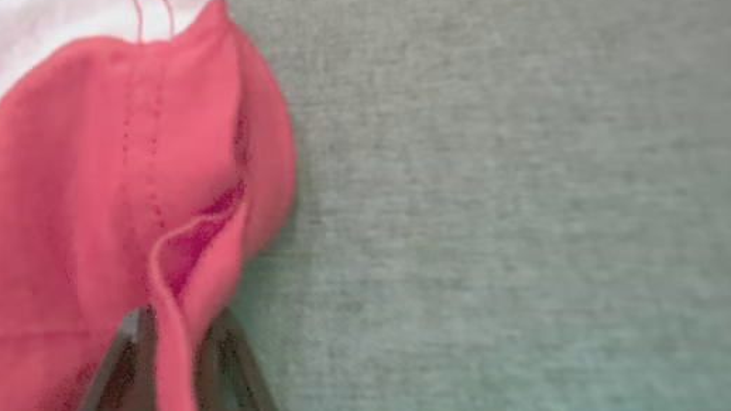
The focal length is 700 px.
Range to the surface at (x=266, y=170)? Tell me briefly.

From where the picture was taken, the surface at (x=266, y=170) is about 10.4 centimeters away.

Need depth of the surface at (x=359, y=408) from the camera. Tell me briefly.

The estimated depth of the surface at (x=359, y=408) from the camera is 9.2 centimeters.

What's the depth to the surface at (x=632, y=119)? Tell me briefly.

The z-distance from the camera to the surface at (x=632, y=119) is 12.1 centimeters.

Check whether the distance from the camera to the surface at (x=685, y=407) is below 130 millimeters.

yes

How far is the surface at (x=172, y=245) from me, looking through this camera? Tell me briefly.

Looking through the camera, the surface at (x=172, y=245) is about 9.1 centimeters away.

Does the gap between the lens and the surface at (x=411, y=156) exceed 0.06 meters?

yes

